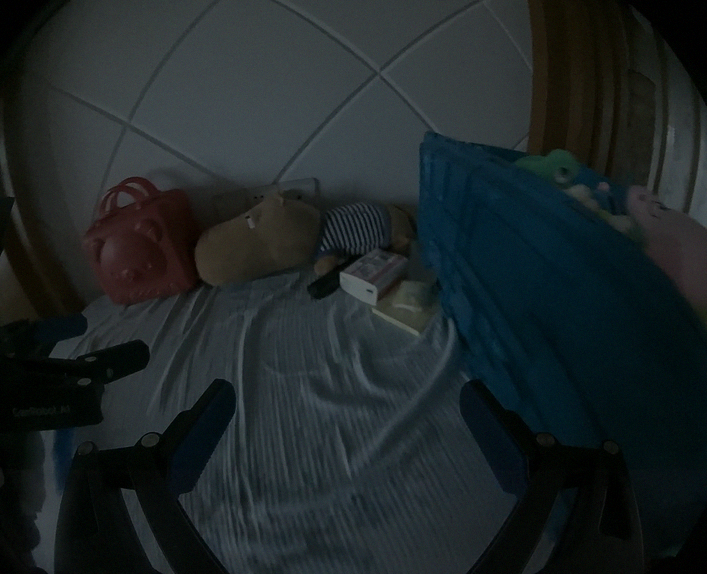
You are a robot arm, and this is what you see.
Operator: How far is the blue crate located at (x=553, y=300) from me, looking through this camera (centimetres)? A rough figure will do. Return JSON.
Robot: {"answer_cm": 15}
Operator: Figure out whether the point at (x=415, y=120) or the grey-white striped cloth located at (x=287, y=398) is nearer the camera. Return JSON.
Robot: {"answer": "grey-white striped cloth located at (x=287, y=398)"}
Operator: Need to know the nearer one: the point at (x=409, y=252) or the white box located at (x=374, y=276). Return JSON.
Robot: {"answer": "white box located at (x=374, y=276)"}
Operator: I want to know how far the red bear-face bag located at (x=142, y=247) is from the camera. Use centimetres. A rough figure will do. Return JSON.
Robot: {"answer_cm": 44}
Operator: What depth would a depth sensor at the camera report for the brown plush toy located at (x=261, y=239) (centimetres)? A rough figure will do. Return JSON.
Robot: {"answer_cm": 49}
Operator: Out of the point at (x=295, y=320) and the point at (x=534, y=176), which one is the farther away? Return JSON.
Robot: {"answer": "point at (x=295, y=320)"}
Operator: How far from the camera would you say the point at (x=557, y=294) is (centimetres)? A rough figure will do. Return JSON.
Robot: {"answer_cm": 15}
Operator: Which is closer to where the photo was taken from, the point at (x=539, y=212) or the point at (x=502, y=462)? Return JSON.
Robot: {"answer": "point at (x=502, y=462)"}
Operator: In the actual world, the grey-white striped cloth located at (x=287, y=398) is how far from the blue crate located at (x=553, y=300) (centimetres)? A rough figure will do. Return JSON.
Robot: {"answer_cm": 35}
